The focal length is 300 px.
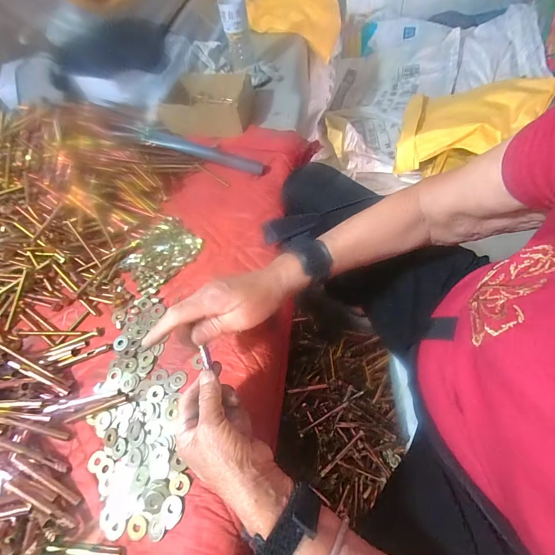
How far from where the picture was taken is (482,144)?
3.245 ft

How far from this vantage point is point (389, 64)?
1409 mm

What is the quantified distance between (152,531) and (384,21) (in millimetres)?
1942

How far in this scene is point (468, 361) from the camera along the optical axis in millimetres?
288

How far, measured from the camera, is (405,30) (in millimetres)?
1398

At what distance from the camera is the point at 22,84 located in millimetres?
826

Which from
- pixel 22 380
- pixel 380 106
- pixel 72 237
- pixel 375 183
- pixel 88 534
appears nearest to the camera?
pixel 88 534

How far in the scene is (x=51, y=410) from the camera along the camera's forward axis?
38.3cm

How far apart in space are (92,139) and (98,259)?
22.8 centimetres

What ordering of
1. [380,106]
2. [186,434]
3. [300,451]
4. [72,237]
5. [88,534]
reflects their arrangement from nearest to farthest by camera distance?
[186,434] < [88,534] < [72,237] < [300,451] < [380,106]

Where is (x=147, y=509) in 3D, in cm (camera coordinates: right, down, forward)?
(-13.7, 24.5, 32.0)

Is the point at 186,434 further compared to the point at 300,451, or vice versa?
the point at 300,451

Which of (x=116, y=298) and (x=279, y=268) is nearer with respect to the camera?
(x=279, y=268)

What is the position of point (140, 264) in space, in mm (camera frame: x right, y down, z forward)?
(-227, -21, 500)

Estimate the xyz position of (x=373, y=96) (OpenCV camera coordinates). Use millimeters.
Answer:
(463, -876, 1466)

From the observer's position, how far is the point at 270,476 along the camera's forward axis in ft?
0.868

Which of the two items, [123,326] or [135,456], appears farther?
[123,326]

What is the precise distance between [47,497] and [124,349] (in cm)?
17.3

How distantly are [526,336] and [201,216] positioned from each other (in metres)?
0.487

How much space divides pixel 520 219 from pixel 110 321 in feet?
1.735

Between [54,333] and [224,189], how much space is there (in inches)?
14.41

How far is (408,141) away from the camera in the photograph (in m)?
1.030

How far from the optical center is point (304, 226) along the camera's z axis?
14.24 inches
